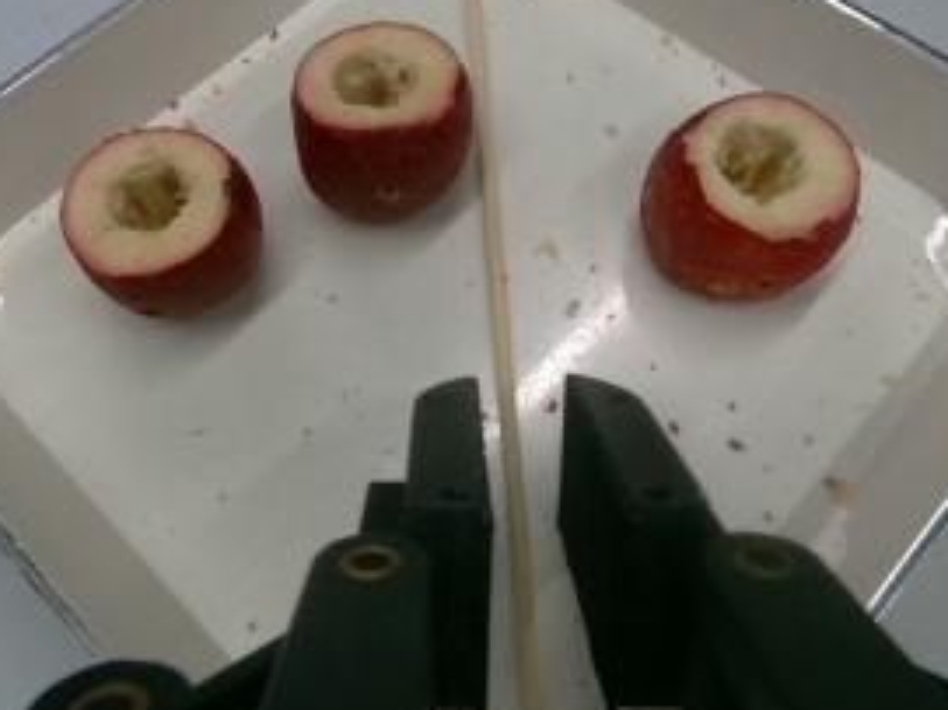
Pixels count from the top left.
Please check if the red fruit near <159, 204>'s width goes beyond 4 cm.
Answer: No.
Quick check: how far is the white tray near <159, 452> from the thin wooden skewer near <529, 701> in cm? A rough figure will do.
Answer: 7 cm.
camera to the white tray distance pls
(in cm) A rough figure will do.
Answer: 12 cm.
